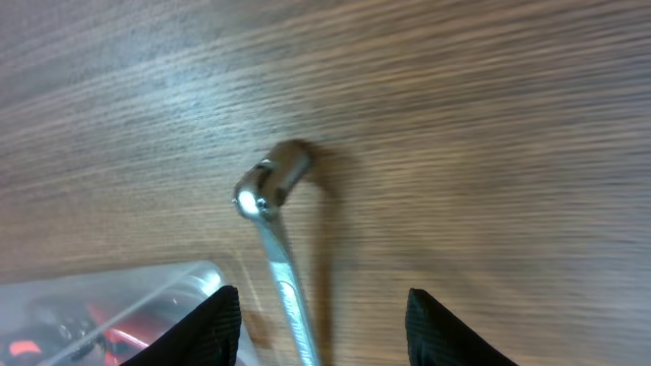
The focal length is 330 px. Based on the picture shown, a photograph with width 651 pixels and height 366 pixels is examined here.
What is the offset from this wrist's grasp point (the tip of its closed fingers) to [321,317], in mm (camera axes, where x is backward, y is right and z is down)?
(-55, 0, 27)

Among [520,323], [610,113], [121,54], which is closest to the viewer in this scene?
[610,113]

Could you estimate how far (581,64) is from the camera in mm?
97

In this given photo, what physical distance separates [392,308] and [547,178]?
3.02 inches

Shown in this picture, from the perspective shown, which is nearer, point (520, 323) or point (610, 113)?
point (610, 113)

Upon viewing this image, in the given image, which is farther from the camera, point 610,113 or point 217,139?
point 217,139

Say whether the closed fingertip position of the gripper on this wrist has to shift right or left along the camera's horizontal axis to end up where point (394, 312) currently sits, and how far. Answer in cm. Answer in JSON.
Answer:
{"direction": "right", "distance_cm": 3.0}

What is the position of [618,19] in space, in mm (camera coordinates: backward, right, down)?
(-92, 83, -45)

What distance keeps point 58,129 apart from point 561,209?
0.227m

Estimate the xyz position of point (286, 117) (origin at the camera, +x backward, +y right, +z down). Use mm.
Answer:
(-129, -14, -25)

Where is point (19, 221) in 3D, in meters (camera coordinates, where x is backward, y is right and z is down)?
(-0.199, -0.184, 0.024)

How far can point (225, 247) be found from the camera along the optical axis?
156mm

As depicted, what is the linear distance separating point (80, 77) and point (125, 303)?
12.5cm

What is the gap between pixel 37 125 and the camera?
17.3cm

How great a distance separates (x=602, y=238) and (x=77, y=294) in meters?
0.266

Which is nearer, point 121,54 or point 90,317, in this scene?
point 121,54

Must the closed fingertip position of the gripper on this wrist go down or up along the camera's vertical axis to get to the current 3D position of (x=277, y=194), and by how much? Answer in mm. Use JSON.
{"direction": "up", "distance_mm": 31}

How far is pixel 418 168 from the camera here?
0.119m

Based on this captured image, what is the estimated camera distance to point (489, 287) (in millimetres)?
123

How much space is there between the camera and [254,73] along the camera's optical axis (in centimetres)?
12.9

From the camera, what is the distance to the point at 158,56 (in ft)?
0.458

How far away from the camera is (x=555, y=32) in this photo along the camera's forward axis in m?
0.097

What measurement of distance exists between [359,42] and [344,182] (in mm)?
51

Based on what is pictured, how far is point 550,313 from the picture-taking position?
0.119 m

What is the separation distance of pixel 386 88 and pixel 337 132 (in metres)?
0.024

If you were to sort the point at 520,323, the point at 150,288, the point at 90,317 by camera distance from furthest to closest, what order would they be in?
the point at 90,317, the point at 150,288, the point at 520,323

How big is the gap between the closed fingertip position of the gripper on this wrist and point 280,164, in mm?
47
